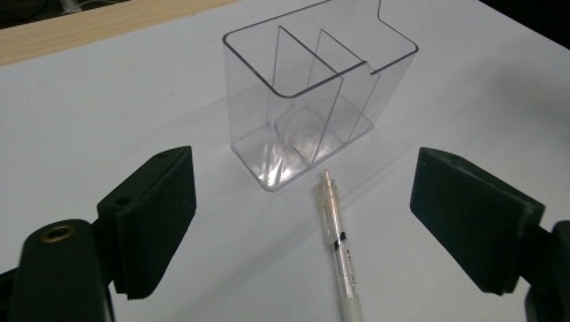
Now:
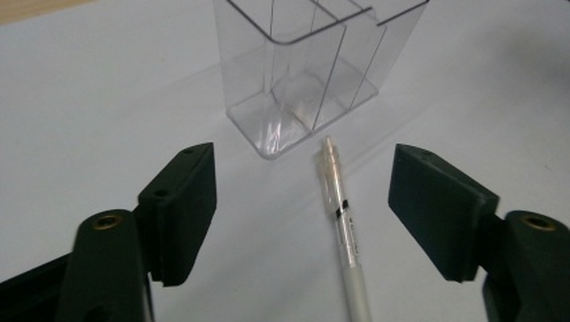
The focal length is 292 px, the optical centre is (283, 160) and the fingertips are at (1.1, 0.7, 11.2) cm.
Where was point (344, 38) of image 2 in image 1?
[342, 86]
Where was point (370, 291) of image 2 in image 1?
[366, 321]
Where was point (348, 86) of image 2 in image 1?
[346, 122]
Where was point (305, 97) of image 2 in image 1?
[306, 131]
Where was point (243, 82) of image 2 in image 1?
[248, 117]
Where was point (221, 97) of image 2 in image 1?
[226, 131]
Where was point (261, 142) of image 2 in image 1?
[263, 175]
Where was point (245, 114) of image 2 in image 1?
[248, 147]
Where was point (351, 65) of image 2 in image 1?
[350, 102]
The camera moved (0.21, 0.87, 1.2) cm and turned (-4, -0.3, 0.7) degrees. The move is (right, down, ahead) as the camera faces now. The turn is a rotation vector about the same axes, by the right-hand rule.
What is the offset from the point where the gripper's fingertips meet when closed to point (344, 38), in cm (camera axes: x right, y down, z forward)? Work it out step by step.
Match in image 1: (342, 86)
Lens distortion: small
Corrected for the turn = (342, 86) rotated by (4, 0.3, -0.7) degrees = (344, 63)
Disparity in y = 63 − 38 = 25 px
Pixels from centre = 63 − 160 = -97 px
Depth = (focal length × move down − pixels from centre × move ahead) / disparity = (292 × 0.87 − (-97) × 1.2) / 25 = (254.04 − (-116.4)) / 25 = 370.44 / 25 = 14.8 cm
Right of the camera = (x − centre x) × depth / focal length = (344 − 283) × 14.8 / 292 = 3.1 cm
Down from the camera = (y − centre y) × depth / focal length = (38 − 160) × 14.8 / 292 = -6.2 cm
Offset = (right, down, depth) − fingertips = (3.1, -6.2, 14.8) − (1.1, 0.7, 11.2) = (2.0, -6.9, 3.6) cm
Between the fingers? no
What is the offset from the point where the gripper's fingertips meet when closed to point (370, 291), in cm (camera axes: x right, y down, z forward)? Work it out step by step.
Match in image 1: (366, 321)
Lens distortion: small
Corrected for the turn = (366, 321) rotated by (4, 0.3, -0.7) degrees = (367, 295)
Disparity in y = 295 − 291 = 4 px, too small to triangulate
Depth by eye ≈ 17.6 cm
Right of the camera = (x − centre x) × depth / focal length = (370 − 283) × 17.6 / 292 = 5.2 cm
Down from the camera = (y − centre y) × depth / focal length = (291 − 160) × 17.6 / 292 = 7.9 cm
Offset = (right, down, depth) − fingertips = (5.2, 7.9, 17.6) − (1.1, 0.7, 11.2) = (4.1, 7.2, 6.4) cm
Between the fingers? no
